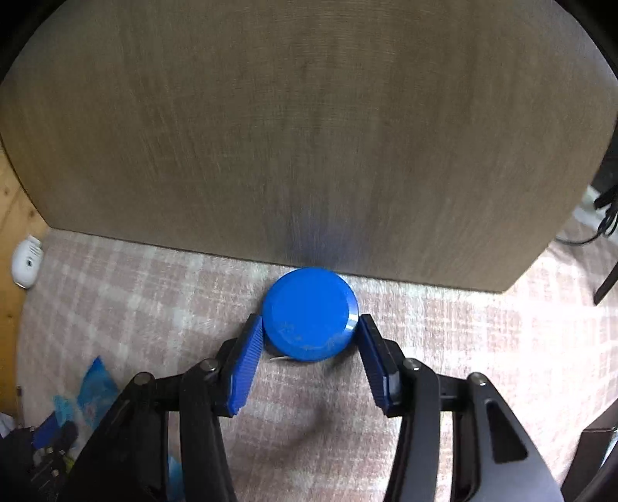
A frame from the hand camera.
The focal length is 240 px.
Does the blue disc at (x=309, y=311) have a width larger than 5.7 centimeters?
no

What's the z-distance of the blue disc at (x=309, y=311) from the camera? In cm, please.
roughly 10.8 centimeters

